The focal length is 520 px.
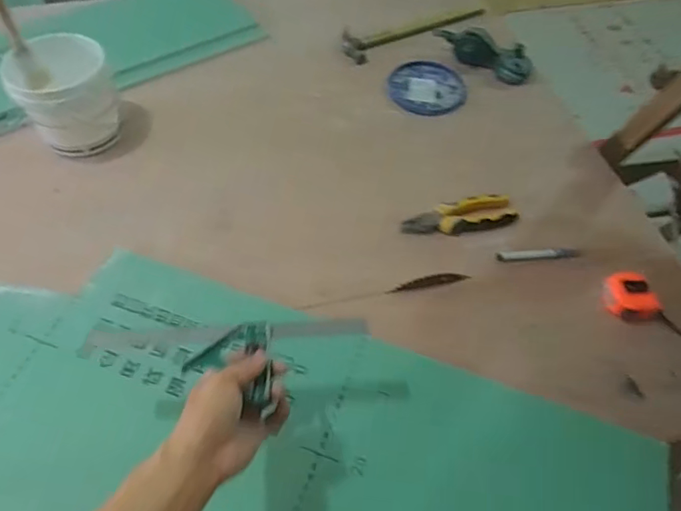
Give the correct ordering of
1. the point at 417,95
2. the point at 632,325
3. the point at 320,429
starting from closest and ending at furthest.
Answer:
1. the point at 320,429
2. the point at 632,325
3. the point at 417,95

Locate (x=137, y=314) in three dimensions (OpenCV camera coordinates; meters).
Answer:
(-0.283, 0.082, 0.724)

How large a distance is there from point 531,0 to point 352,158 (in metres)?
1.947

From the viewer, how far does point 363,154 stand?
86.7cm

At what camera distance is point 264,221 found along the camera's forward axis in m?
0.843

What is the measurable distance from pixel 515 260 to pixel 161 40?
805 mm

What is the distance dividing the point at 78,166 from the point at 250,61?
386 millimetres

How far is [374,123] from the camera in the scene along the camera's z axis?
909 mm

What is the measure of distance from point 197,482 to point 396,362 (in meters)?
0.328

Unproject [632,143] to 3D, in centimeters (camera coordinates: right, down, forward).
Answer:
(53.8, -20.6, 94.5)

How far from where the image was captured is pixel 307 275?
0.792 metres

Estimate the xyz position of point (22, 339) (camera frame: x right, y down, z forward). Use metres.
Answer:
(-0.425, 0.113, 0.693)

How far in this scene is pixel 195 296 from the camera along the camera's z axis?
75.0 centimetres

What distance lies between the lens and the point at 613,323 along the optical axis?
728 mm

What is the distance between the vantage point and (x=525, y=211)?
84.6cm

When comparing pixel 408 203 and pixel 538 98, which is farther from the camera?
pixel 538 98

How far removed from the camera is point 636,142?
93.7 centimetres

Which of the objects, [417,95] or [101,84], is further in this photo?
[417,95]

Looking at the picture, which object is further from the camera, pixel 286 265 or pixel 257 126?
pixel 257 126

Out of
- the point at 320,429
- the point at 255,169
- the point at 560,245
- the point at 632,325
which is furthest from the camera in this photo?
the point at 255,169

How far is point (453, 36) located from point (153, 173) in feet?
2.107

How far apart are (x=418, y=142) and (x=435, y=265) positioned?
22.1cm

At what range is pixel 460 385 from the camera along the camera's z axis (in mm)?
665
